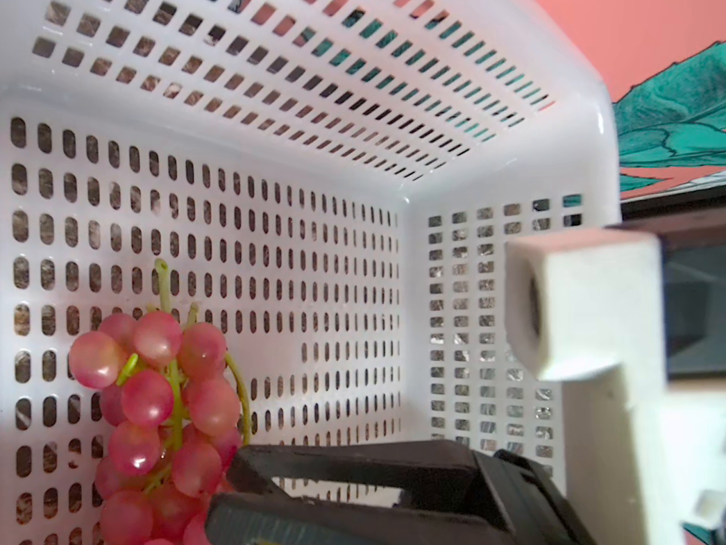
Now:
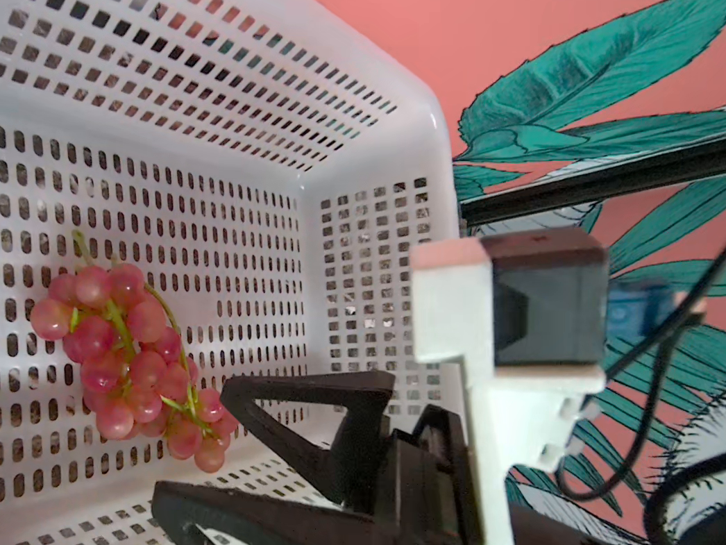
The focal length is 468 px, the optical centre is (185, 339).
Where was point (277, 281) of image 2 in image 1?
[371, 316]
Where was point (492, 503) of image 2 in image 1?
moved
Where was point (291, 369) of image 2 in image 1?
[382, 424]
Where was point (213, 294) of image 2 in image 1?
[297, 335]
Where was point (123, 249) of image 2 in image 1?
[193, 282]
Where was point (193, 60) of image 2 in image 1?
[305, 37]
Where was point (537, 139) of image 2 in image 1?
[693, 140]
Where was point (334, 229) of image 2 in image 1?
[445, 253]
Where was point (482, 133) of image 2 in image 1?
[624, 133]
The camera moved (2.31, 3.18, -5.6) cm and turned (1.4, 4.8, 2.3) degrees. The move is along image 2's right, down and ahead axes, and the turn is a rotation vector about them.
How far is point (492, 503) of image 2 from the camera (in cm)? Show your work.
Match in image 1: it moved, so can't triangulate
Estimated depth: about 14.6 cm
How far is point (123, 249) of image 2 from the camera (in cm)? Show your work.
Match in image 1: (193, 282)
Lens distortion: small
Without the rotation = (193, 282) rotated by (-1.4, -4.8, -2.3) degrees = (152, 294)
Shift in y = 294 - 249 = 45 px
Pixels from centre = 294 - 339 = -45 px
Depth = (focal length * move down - pixels from centre * move ahead) / shift = (468 * 3.18 - (-45) * (-5.6)) / 45 = (1488.24 - 252) / 45 = 1236.24 / 45 = 27.5 cm
